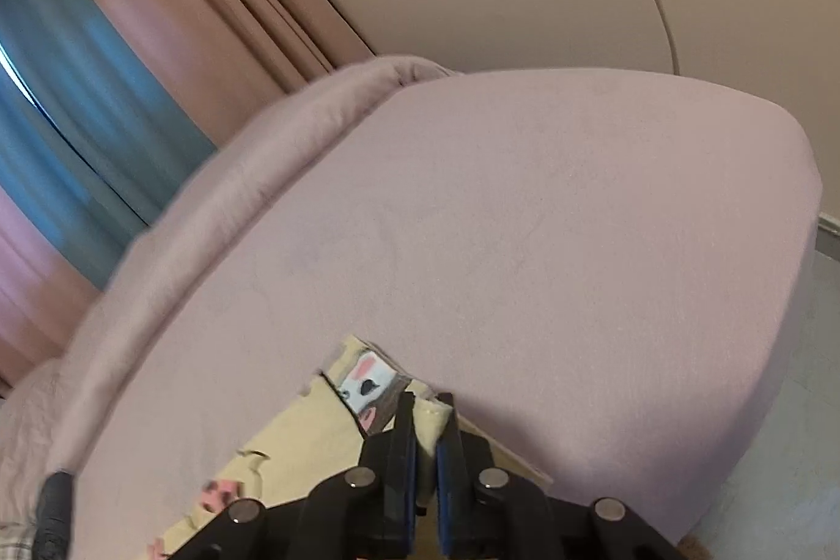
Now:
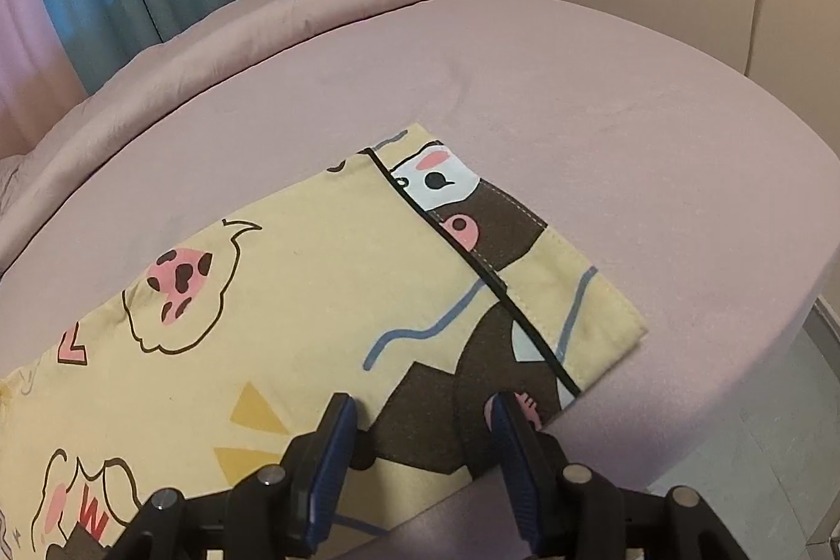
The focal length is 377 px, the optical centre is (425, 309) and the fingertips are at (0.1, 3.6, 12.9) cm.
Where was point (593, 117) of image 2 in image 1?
[506, 255]
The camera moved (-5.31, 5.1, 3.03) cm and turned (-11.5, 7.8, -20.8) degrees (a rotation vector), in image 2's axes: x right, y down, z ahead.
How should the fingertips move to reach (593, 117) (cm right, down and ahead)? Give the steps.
Match in image 1: (506, 255)
Lens distortion: too large to triangulate
Depth ~ 18.1 cm
Right of the camera ~ 9.8 cm
Down from the camera ~ -11.1 cm
Offset = (right, down, depth) - fingertips = (9.8, -11.1, 18.1) - (0.1, 3.6, 12.9) = (9.7, -14.7, 5.2) cm
If I closed now, would that point be between the fingertips? no
